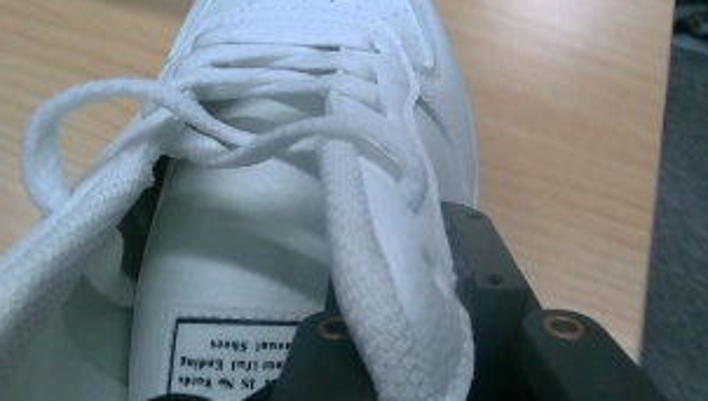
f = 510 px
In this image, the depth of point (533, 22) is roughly 25.4 cm.
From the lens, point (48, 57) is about 23.9 cm away.
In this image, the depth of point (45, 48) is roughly 24.1 cm.
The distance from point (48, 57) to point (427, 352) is 24.2 cm.
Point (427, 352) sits 6.8 cm from the camera.
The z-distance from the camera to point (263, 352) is 9.6 cm.
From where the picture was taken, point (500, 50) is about 24.4 cm away.
